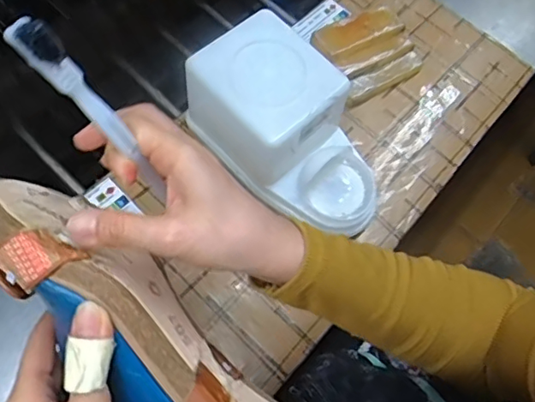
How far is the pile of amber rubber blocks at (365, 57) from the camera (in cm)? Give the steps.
Opposite edges: (332, 63), (404, 25)
True size ≈ 8.5 cm
Size in pixels = √((404 - 332)² + (63 - 25)²) = 81 px
Focal length ≈ 530 px
Depth = focal length × true size / size in pixels = 530 × 8.5 / 81 = 55.6 cm
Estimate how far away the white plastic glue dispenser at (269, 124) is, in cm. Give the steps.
Opposite edges: (199, 49), (371, 221)
True size ≈ 21.2 cm
Size in pixels = √((371 - 199)² + (221 - 49)²) = 243 px
Depth = focal length × true size / size in pixels = 530 × 21.2 / 243 = 46.2 cm
